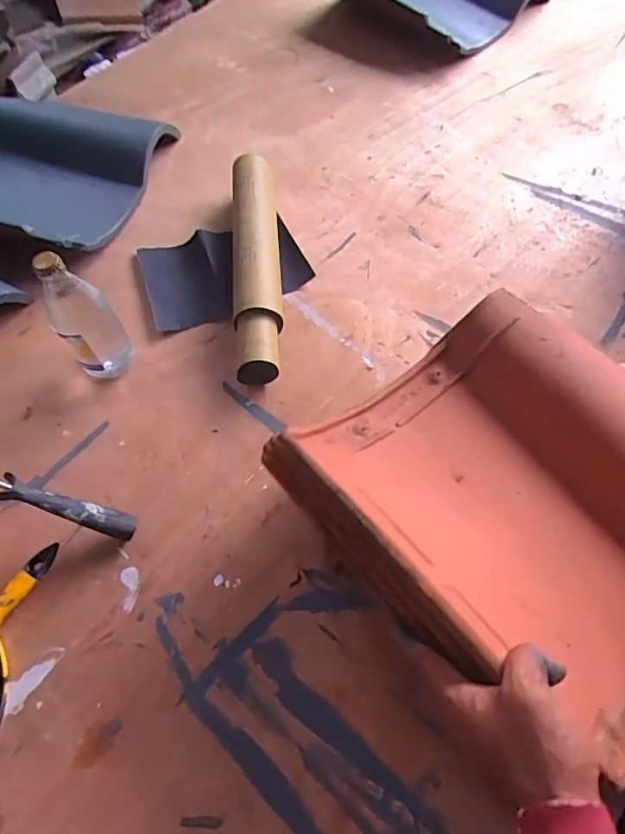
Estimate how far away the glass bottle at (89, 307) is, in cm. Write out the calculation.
Endpoints: (36, 255), (123, 373)
Real size ≈ 16.6 cm
Size in pixels = √((123 - 36)² + (373 - 255)²) = 147 px
Focal length ≈ 520 px
Depth = focal length × real size / size in pixels = 520 × 16.6 / 147 = 58.7 cm
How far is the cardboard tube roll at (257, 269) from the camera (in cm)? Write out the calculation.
Endpoints: (257, 154), (257, 387)
Real size ≈ 30.9 cm
Size in pixels = 387 - 154 = 233 px
Depth = focal length × real size / size in pixels = 520 × 30.9 / 233 = 69.0 cm
